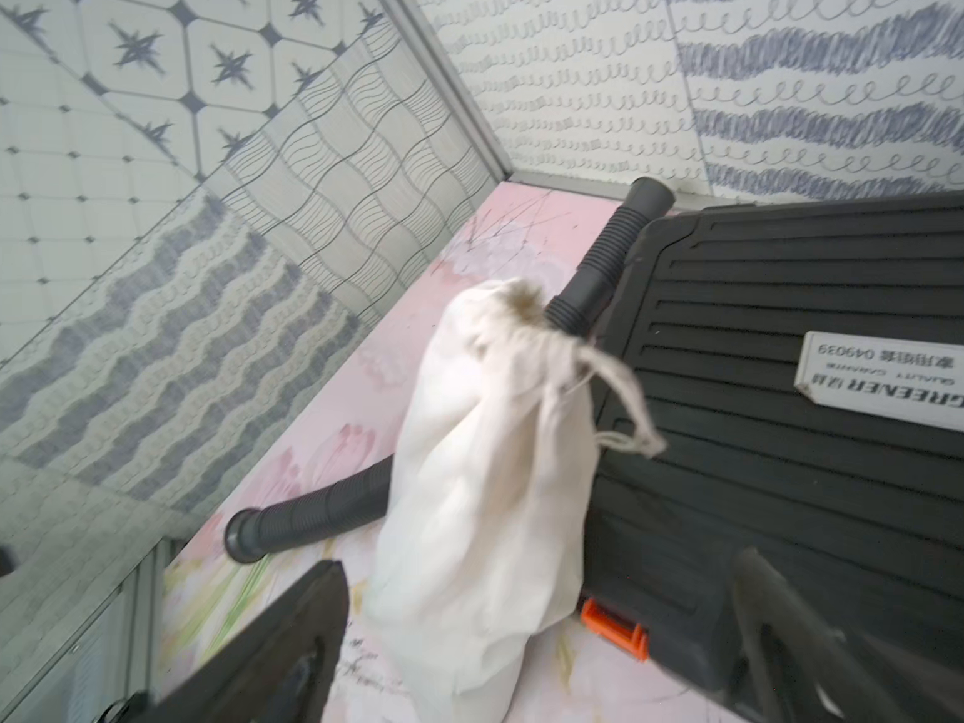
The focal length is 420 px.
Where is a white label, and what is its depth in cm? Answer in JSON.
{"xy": [919, 382], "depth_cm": 19.4}
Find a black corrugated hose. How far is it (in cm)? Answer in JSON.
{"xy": [339, 507], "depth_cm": 39.5}
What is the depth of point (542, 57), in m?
0.472
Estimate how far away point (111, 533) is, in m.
0.559
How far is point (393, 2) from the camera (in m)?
0.555
